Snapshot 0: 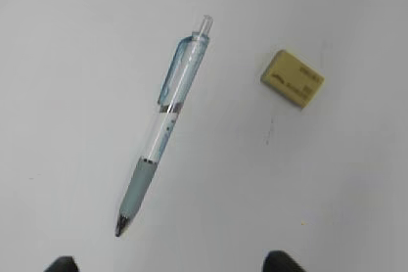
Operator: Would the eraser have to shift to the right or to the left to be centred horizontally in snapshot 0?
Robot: left
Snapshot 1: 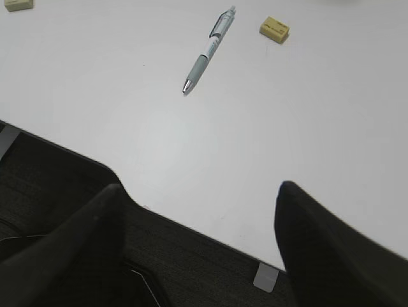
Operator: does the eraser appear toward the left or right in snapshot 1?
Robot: right
